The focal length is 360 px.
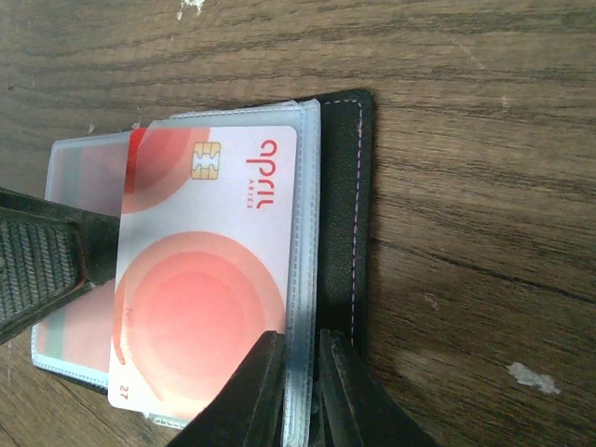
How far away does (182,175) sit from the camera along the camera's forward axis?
109 millimetres

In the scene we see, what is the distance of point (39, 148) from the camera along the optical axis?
0.190m

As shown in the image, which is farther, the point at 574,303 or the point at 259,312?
the point at 259,312

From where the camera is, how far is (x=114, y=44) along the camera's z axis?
0.549 ft

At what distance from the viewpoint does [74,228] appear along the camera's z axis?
0.298 ft

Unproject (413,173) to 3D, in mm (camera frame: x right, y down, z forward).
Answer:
(31, -13, 95)

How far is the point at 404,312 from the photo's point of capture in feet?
0.304

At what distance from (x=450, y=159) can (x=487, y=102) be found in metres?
0.016

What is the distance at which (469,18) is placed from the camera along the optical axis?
9.2cm

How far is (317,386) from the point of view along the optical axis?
93mm

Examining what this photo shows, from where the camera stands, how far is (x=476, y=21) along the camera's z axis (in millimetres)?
91

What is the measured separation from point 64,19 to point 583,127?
0.235 metres

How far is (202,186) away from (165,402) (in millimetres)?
64

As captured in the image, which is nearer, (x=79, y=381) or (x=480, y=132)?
(x=480, y=132)

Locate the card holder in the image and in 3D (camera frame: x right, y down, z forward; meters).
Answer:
(340, 186), at (0.012, -0.010, 0.099)

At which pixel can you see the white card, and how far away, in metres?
(209, 261), 0.103 metres

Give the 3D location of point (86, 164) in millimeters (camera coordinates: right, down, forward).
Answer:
(-84, -24, 144)

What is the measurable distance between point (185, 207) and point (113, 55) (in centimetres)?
10.8
